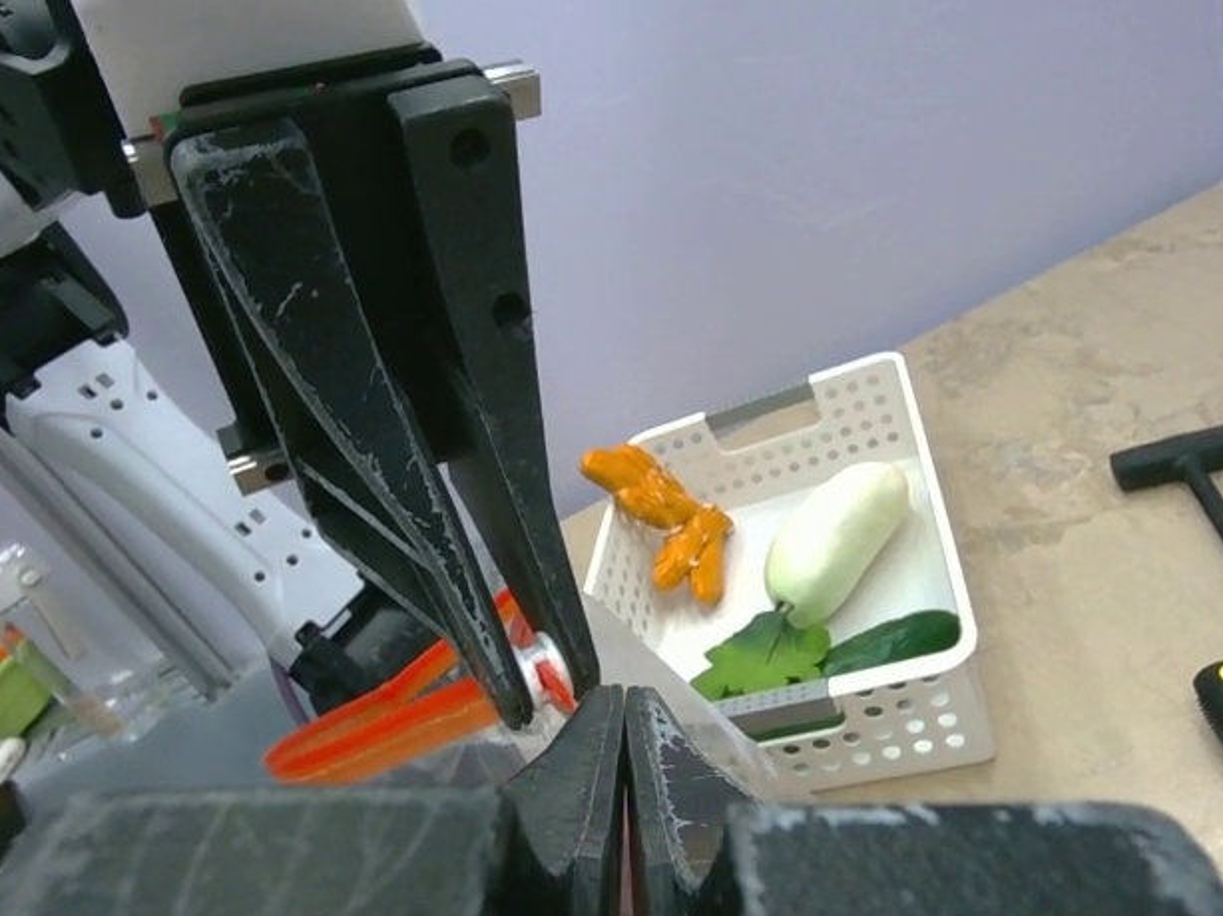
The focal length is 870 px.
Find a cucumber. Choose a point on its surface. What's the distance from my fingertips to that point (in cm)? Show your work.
Where the fingertips would meet: pixel (622, 702), depth ≈ 14.6 cm
Cucumber: pixel (917, 636), depth ≈ 44.4 cm
Forward = object depth - fingertip depth = 44.4 - 14.6 = 29.8 cm
Right of the fingertips ≈ 14.7 cm
Down from the fingertips ≈ 4.0 cm
Total distance = √(forward² + right² + down²) = √(29.8² + 14.7² + 4.0²) = 33.5 cm
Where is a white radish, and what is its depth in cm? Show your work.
Pixel: (841, 526)
Edge pixels: (796, 508), (870, 562)
Size in pixels = √((870 - 796)² + (562 - 508)²) = 92 px
Real size ≈ 5.4 cm
Depth = focal length × real size / size in pixels = 870 × 5.4 / 92 = 51.1 cm
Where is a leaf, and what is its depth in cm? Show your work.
Pixel: (771, 656)
Edge pixels: (712, 662), (829, 638)
Size in pixels = √((829 - 712)² + (662 - 638)²) = 119 px
Real size ≈ 6.3 cm
Depth = focal length × real size / size in pixels = 870 × 6.3 / 119 = 46.1 cm
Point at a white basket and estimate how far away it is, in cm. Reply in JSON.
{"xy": [905, 707], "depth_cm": 37.7}
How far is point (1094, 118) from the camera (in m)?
0.73
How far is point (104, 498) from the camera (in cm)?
70.6
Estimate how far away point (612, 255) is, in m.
0.72
